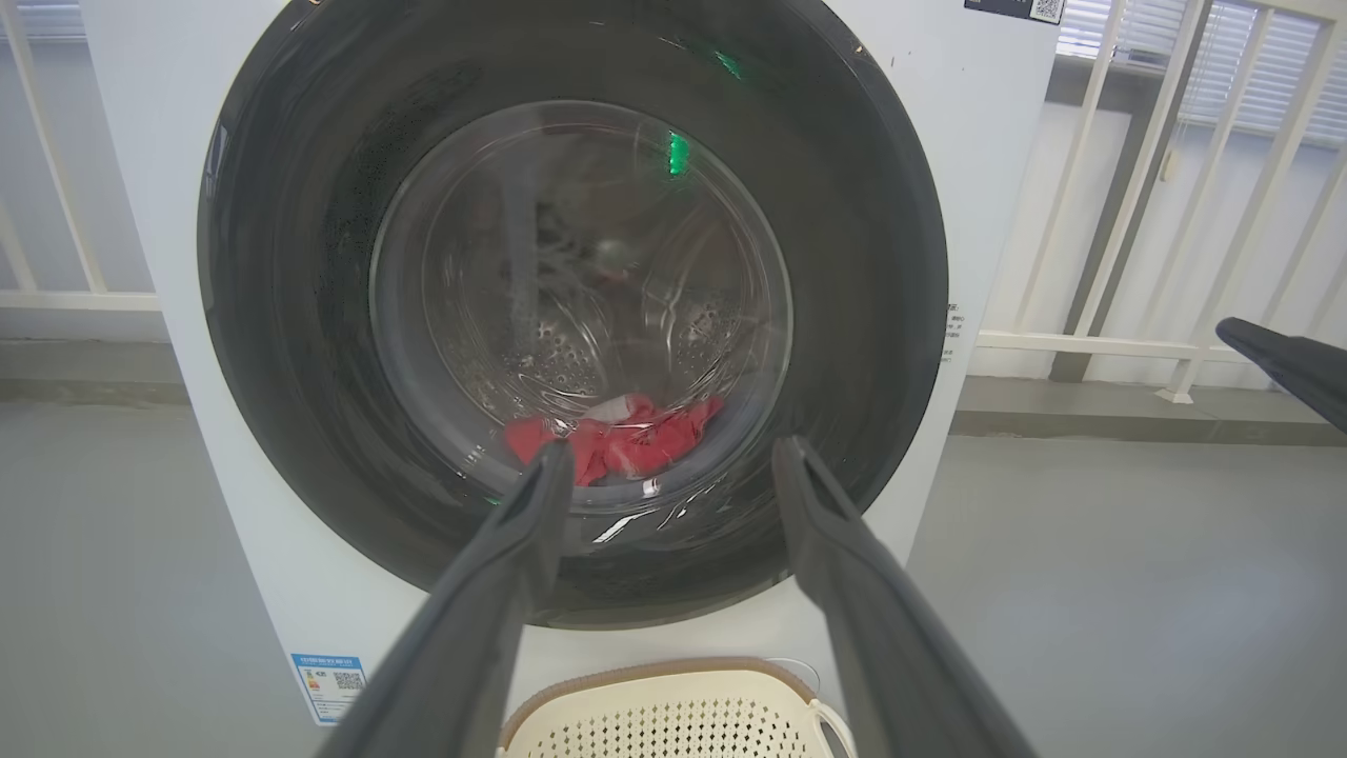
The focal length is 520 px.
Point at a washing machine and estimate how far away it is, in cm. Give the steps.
Location: (517, 214)
Edges: (180, 361), (966, 361)
Span in the image = 966 - 180 = 786 px
Physical span ~ 59.4 cm
Distance = focal length * physical span / span in the image = 520 * 59.4 / 786 = 39.3 cm
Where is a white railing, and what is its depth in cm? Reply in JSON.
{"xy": [1194, 351], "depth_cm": 142.5}
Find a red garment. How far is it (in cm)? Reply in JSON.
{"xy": [634, 445], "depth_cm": 47.8}
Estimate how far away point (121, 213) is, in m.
1.106
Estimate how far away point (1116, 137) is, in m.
1.283
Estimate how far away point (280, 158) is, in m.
0.296
